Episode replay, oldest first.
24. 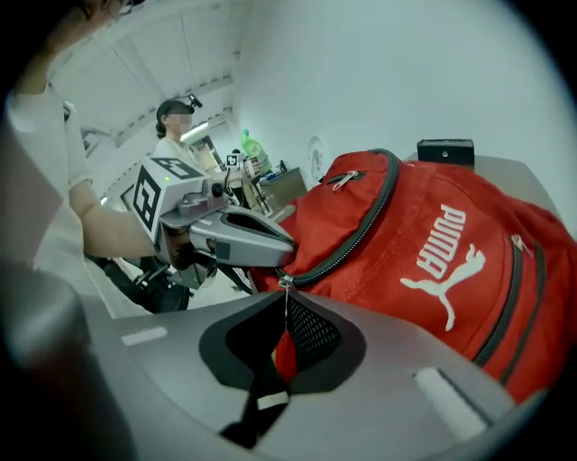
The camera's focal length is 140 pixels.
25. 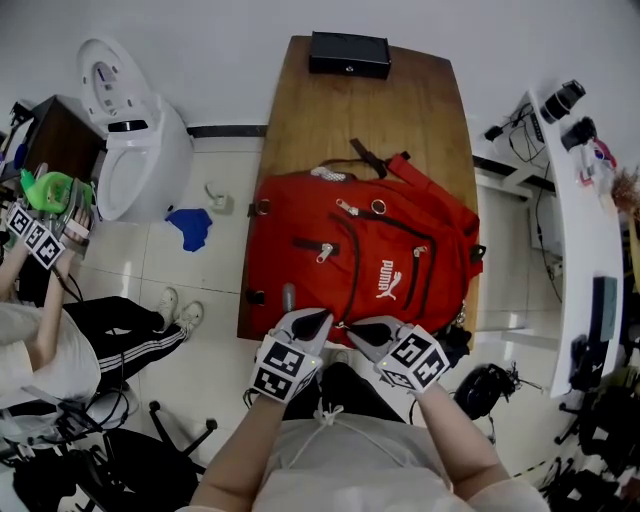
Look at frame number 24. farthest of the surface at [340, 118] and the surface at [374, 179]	the surface at [340, 118]
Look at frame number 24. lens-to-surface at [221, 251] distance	0.113 m
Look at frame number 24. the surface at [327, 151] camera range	1.001 m
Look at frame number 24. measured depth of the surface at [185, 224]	0.100 m
